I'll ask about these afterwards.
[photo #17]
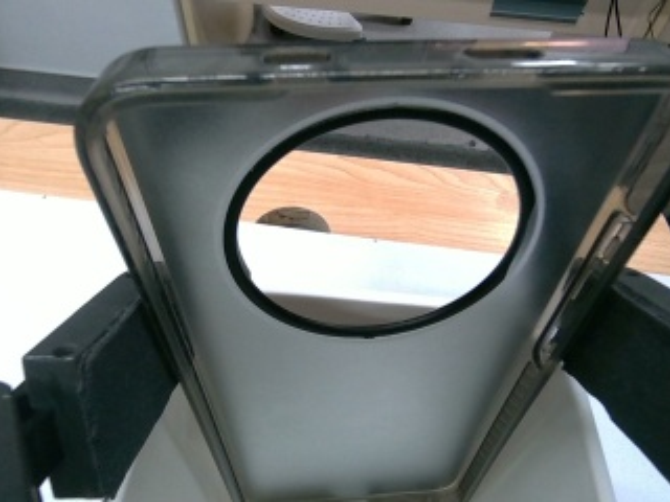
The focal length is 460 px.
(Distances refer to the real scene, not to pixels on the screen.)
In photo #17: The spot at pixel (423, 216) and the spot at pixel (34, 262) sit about 22.7 centimetres from each other.
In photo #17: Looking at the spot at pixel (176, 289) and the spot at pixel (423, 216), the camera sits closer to the spot at pixel (176, 289).
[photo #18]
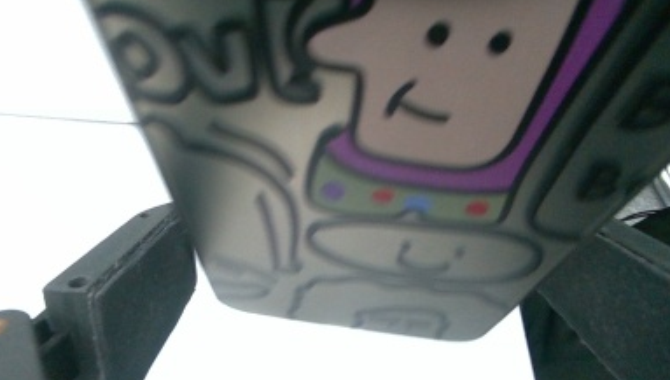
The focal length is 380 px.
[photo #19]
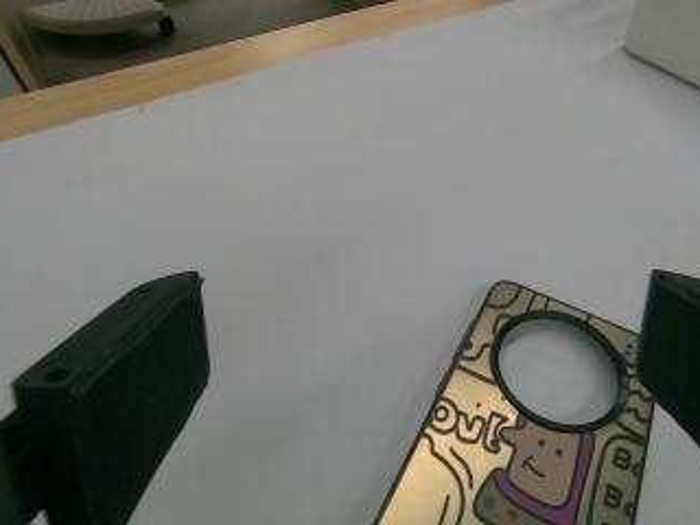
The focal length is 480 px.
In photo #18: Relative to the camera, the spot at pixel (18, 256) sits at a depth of 19.1 centimetres.
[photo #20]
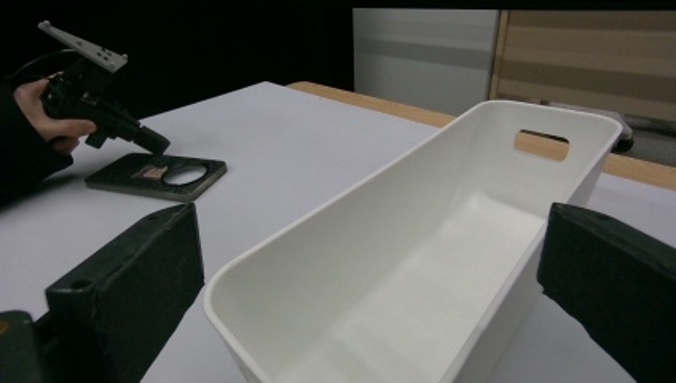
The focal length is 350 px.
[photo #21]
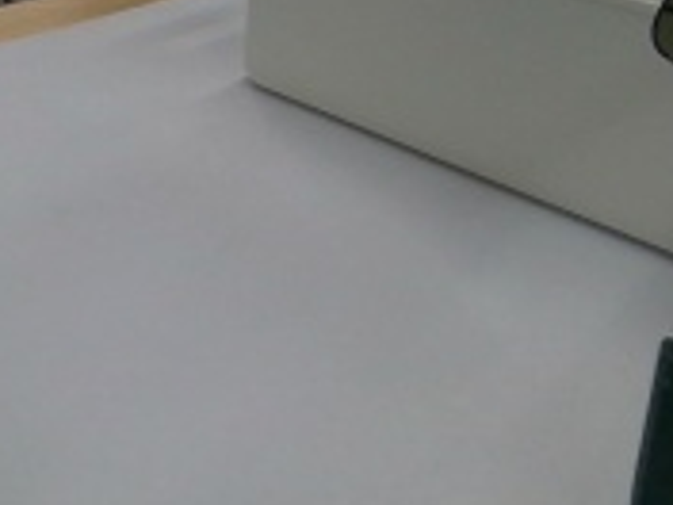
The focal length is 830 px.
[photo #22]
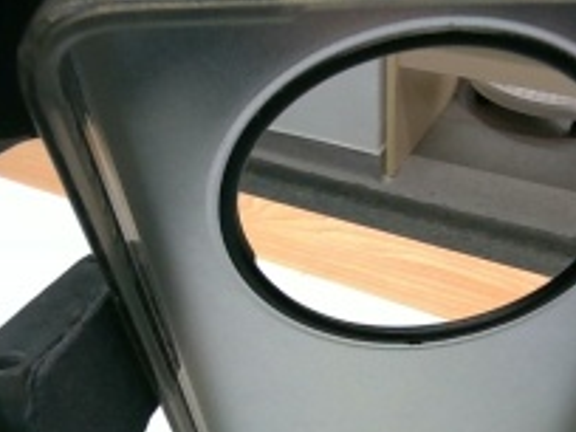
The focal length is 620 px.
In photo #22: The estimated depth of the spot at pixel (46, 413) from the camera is 6.9 centimetres.
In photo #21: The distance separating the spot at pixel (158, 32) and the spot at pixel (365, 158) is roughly 17.7 centimetres.
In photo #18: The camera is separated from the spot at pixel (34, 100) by 25.0 centimetres.
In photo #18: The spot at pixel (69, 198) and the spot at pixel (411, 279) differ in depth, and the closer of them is the spot at pixel (411, 279).
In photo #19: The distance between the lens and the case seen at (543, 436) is 17.8 centimetres.
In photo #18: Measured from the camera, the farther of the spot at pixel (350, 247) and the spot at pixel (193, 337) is the spot at pixel (193, 337).
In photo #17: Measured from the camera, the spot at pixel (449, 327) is 8.2 centimetres away.
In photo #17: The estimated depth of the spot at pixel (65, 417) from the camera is 6.2 centimetres.
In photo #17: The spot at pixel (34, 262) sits 24.2 centimetres from the camera.
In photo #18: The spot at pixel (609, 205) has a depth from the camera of 5.4 centimetres.
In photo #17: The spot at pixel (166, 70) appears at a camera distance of 5.1 centimetres.
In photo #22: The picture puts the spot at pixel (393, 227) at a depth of 153.6 centimetres.
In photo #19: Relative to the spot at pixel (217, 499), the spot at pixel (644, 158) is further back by 12.2 centimetres.
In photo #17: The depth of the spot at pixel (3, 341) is 21.1 centimetres.
